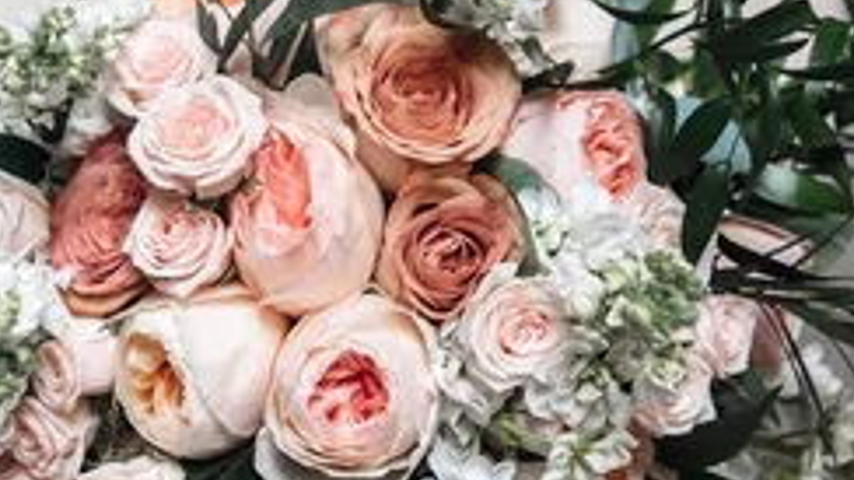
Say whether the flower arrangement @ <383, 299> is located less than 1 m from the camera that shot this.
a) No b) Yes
b) Yes
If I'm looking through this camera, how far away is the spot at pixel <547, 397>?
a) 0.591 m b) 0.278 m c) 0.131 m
a) 0.591 m
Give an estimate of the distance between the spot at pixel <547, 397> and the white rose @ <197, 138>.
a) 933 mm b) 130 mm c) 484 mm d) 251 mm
b) 130 mm
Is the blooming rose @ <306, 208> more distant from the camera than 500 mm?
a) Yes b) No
a) Yes
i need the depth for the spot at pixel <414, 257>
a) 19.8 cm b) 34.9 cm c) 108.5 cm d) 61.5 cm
d) 61.5 cm
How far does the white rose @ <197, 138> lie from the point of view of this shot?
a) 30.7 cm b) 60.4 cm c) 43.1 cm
b) 60.4 cm
